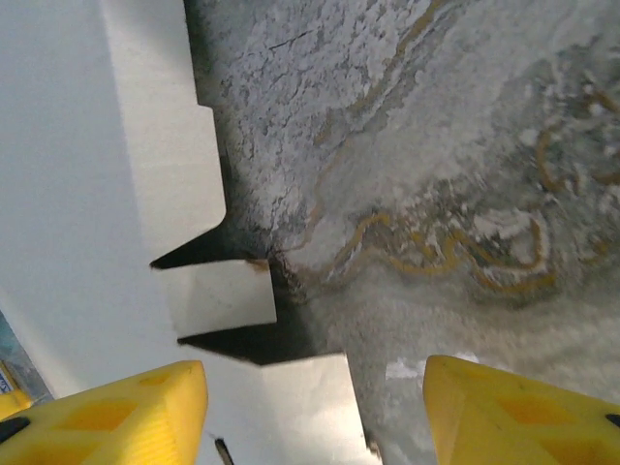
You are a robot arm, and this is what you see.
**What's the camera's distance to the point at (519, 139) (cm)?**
7.8 centimeters

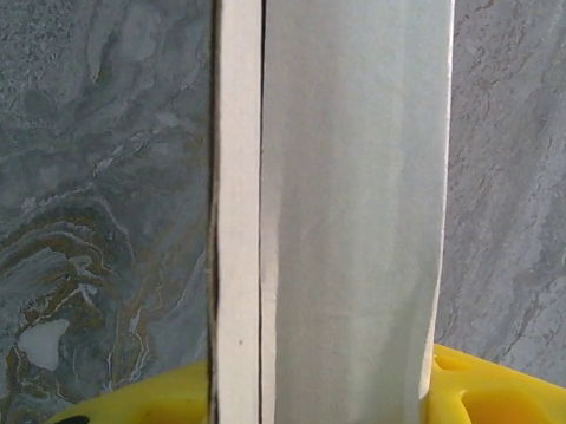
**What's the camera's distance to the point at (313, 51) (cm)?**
6.2 centimeters

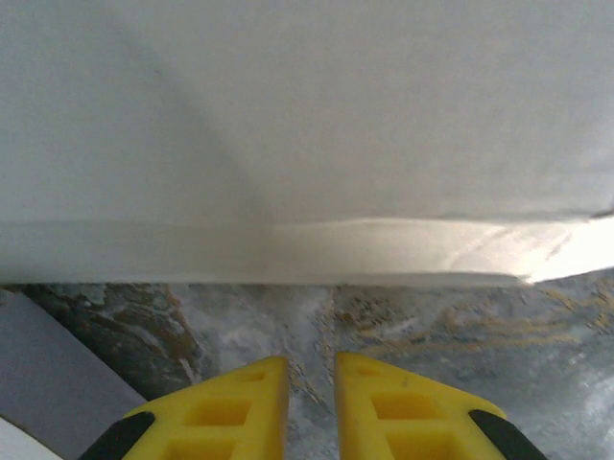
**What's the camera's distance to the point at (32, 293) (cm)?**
10.0 centimeters

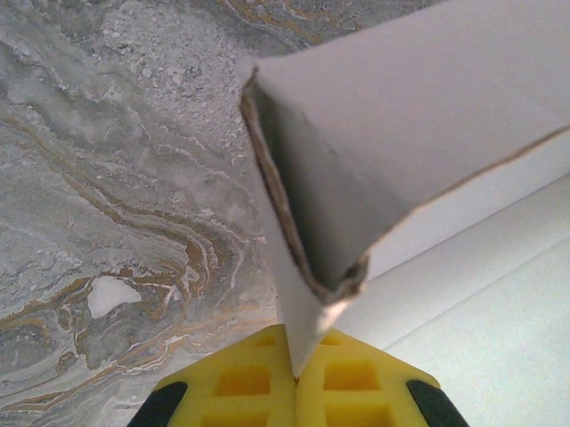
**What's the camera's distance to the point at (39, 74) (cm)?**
14.1 centimeters

